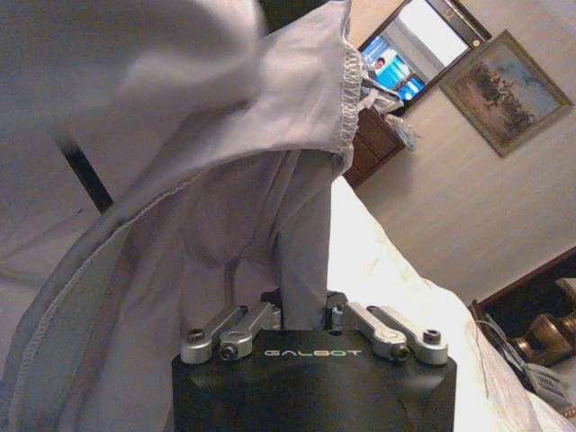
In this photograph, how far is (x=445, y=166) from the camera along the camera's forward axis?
3.22 metres

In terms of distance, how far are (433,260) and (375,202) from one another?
0.80 metres

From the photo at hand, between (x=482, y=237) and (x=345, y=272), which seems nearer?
(x=345, y=272)

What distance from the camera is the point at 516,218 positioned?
311.8 centimetres

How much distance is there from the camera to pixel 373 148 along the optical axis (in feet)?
9.51

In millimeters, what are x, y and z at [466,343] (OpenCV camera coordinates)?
(581, 396, 1107)

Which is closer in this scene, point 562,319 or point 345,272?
point 345,272

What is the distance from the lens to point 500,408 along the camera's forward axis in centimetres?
93.7

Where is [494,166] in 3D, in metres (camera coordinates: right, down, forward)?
(1.867, -0.465, 3.088)

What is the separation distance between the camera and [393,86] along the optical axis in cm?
317.4

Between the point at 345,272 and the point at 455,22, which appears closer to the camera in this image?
the point at 345,272

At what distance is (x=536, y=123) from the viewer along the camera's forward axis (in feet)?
9.55

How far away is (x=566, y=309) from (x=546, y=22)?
2.25 meters

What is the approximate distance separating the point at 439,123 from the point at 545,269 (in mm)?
1568

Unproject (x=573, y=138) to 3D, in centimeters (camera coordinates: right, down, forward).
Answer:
(238.1, -66.0, 285.8)

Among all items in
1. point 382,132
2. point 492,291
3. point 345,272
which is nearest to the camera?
point 345,272

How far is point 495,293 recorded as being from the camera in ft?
10.59

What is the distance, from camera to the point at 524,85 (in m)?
2.88

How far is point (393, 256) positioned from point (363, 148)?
5.617 feet

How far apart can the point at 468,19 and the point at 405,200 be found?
5.234 ft

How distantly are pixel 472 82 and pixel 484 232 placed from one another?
4.411 ft

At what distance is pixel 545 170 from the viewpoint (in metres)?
2.97

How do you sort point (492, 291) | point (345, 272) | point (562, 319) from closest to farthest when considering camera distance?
point (345, 272)
point (562, 319)
point (492, 291)
